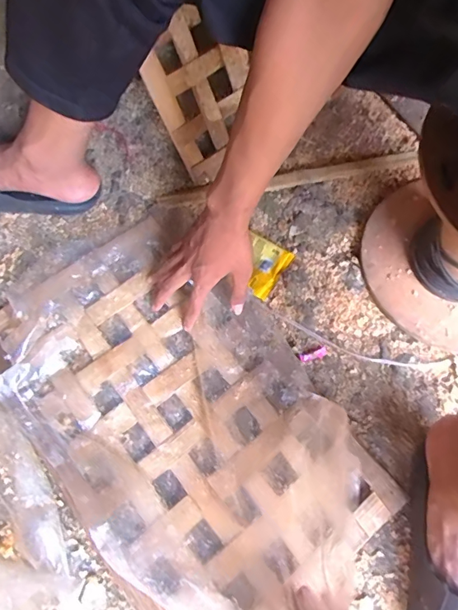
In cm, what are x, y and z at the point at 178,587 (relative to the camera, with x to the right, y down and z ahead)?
(-5.2, 29.3, 45.9)

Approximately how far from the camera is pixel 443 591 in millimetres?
456

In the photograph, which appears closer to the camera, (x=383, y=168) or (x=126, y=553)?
(x=126, y=553)

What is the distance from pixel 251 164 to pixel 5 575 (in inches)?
18.35

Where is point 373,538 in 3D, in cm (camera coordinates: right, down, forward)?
(17.2, 27.9, 52.7)

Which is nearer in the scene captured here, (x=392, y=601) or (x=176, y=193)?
(x=392, y=601)

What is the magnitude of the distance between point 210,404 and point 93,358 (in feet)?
0.55

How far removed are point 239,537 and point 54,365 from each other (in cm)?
31.3

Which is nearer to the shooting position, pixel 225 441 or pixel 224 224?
pixel 224 224

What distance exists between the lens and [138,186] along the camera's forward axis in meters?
0.70

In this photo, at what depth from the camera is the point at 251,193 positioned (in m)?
0.45

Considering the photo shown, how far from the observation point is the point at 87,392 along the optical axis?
1.847 feet

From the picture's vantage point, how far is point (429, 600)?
46.8 cm

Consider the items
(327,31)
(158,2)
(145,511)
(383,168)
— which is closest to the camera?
(327,31)

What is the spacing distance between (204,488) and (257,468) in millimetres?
69

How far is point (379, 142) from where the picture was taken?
750 millimetres

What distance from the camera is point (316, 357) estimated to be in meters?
0.62

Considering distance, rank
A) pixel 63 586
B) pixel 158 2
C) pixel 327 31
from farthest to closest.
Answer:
pixel 63 586, pixel 158 2, pixel 327 31

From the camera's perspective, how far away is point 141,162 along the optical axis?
71.3cm

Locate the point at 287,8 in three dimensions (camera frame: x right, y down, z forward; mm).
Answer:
(40, -204, 304)

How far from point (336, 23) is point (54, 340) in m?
0.47

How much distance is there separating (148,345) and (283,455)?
22.4cm

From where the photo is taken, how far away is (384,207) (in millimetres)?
695
